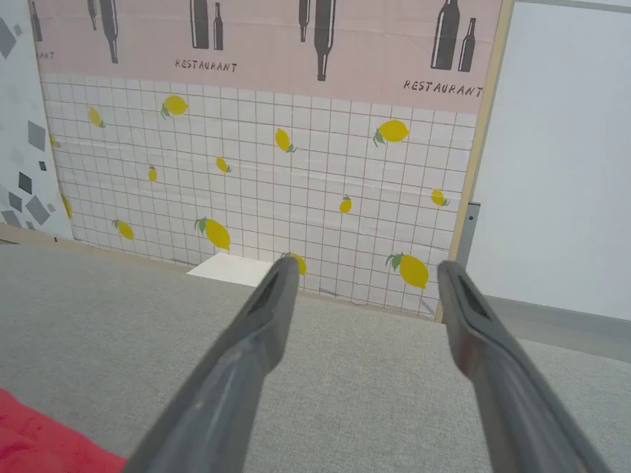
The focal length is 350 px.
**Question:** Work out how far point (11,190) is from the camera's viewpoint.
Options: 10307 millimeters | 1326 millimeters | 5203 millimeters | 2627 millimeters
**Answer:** 1326 millimeters

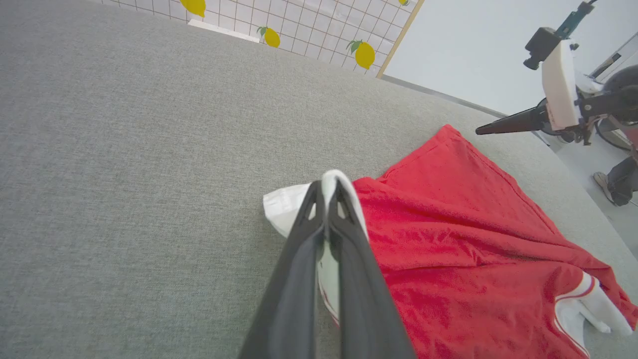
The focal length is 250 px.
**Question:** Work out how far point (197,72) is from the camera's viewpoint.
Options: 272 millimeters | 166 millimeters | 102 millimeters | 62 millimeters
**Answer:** 272 millimeters

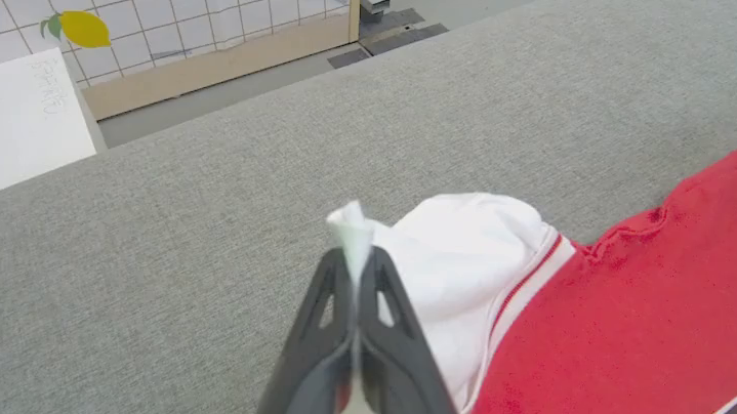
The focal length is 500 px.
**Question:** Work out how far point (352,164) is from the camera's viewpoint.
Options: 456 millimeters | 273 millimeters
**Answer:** 273 millimeters

